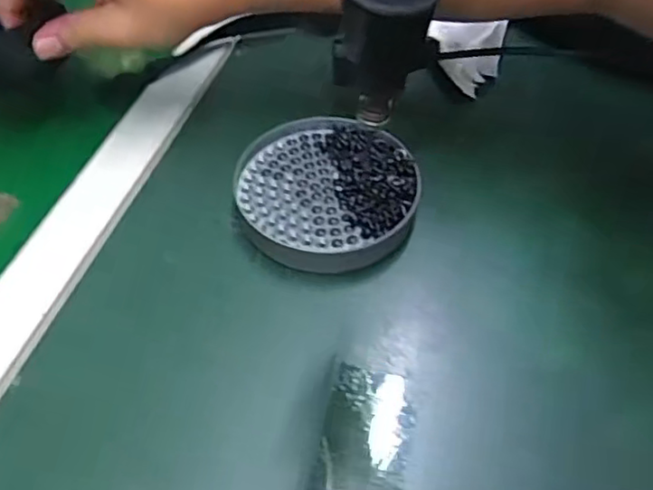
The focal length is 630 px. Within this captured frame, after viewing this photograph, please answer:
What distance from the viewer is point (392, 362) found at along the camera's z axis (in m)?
0.335

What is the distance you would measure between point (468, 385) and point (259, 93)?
270mm

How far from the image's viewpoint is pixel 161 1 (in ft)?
1.228

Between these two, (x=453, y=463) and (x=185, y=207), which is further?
(x=185, y=207)

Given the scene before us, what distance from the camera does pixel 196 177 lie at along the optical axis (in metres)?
0.419

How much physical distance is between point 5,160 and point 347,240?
0.303m

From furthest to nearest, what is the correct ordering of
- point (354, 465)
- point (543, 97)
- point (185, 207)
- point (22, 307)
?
point (543, 97)
point (185, 207)
point (22, 307)
point (354, 465)

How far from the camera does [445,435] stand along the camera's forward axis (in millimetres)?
313

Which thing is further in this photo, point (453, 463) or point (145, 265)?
point (145, 265)

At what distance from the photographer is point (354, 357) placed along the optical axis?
33.5 cm

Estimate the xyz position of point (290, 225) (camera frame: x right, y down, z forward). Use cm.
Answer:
(-2.2, -1.2, 38.2)

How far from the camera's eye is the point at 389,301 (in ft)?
1.172

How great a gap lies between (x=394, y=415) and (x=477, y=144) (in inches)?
8.59

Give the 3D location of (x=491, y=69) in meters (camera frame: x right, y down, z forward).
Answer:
(0.124, -0.132, 0.474)

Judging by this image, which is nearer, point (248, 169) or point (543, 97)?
point (248, 169)

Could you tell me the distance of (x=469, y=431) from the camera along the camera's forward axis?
0.315m

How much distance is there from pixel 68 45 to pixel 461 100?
270 mm

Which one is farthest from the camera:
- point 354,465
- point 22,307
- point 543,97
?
point 543,97

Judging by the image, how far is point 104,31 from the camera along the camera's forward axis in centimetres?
38.1

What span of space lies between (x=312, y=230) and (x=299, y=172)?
0.161 ft

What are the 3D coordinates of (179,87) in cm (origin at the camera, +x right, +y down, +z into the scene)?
(-11.0, -11.8, 47.2)

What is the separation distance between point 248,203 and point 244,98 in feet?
0.386

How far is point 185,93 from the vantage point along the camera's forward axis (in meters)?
0.468
